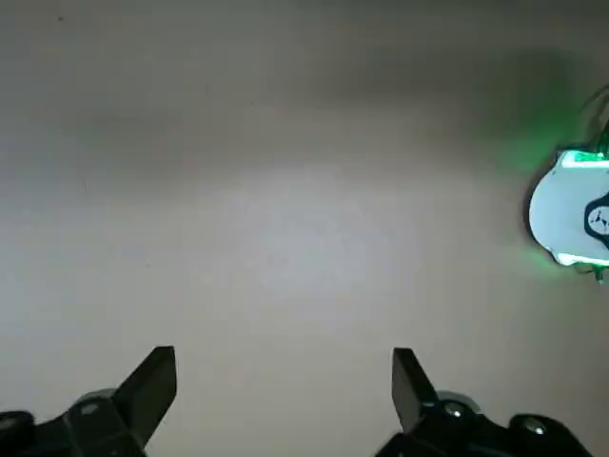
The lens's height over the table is 50.0 cm.
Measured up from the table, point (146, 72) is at 0.0 cm.
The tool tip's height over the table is 35.5 cm.
